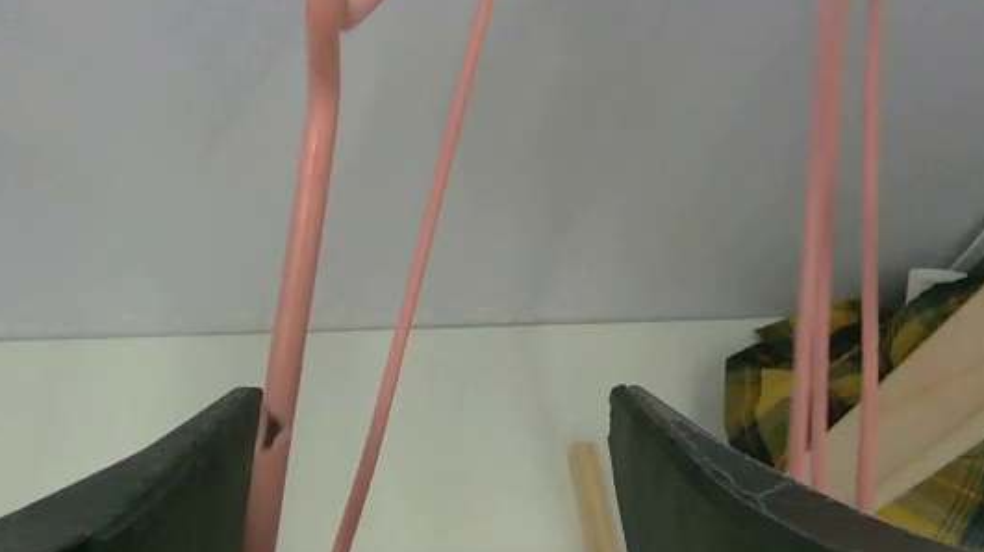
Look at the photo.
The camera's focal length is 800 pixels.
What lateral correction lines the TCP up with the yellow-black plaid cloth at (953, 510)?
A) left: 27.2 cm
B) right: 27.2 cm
B)
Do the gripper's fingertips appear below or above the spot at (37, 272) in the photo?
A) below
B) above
A)
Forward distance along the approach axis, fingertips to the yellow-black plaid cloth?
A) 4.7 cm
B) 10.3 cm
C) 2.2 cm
B)
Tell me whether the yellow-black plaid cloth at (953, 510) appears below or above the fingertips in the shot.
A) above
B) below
B)
